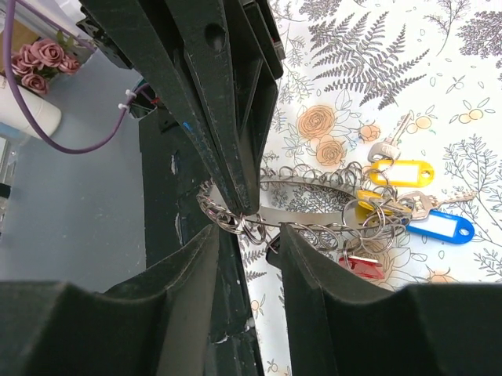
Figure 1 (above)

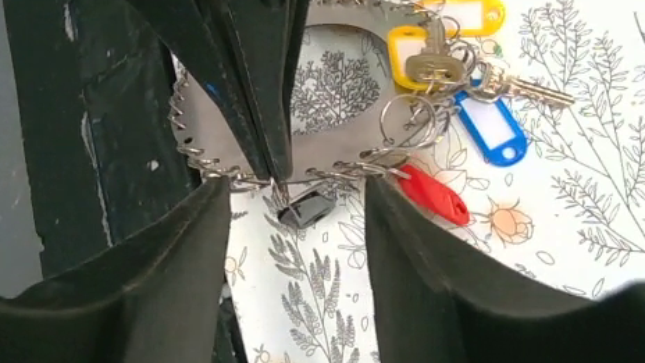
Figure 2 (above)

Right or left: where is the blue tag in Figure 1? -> right
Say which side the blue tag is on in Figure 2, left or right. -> right
